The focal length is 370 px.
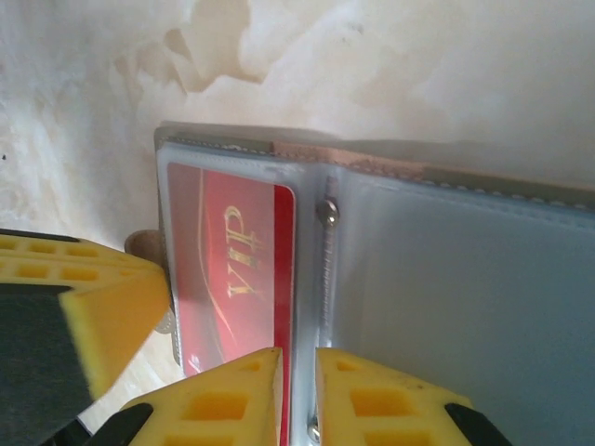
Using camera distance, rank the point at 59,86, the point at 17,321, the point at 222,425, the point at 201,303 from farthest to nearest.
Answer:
the point at 59,86 > the point at 201,303 > the point at 17,321 > the point at 222,425

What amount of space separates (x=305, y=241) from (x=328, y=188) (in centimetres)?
1.5

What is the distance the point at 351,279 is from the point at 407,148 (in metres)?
0.033

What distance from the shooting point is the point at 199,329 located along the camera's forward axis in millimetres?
131

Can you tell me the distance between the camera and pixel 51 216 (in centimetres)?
23.4

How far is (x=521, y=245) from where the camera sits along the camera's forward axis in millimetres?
65

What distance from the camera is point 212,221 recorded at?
0.112m

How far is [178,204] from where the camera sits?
0.402 feet

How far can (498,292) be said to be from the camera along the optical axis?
69 mm

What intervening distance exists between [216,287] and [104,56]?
0.107 metres

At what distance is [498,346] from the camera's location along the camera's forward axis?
0.071 metres

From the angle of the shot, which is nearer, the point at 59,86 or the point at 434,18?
the point at 434,18

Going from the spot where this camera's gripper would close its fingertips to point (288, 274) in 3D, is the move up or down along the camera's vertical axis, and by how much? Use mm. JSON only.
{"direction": "up", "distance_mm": 23}

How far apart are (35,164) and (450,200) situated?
253 mm

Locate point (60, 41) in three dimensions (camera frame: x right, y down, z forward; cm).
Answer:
(-10.9, -8.6, 16.7)

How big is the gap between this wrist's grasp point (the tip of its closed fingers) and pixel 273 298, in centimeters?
1.9

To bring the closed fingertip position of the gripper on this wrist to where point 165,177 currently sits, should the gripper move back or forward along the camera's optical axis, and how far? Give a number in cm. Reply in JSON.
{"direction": "forward", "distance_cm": 3.1}

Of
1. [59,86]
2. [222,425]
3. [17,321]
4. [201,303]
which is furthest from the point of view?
[59,86]

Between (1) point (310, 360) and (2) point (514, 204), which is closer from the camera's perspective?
(2) point (514, 204)

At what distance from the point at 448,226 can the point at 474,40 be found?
35 millimetres

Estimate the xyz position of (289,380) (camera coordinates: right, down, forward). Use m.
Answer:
(-0.002, 0.045, 0.106)

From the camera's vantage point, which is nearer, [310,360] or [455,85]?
[455,85]

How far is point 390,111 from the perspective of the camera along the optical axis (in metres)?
0.080

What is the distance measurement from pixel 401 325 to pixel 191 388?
4.7 cm

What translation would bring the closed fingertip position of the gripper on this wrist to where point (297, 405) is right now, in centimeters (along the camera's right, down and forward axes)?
(-0.1, 1.8, 1.5)

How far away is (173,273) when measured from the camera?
134mm

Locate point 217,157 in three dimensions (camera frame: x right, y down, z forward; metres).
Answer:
(-0.023, -0.020, 0.106)
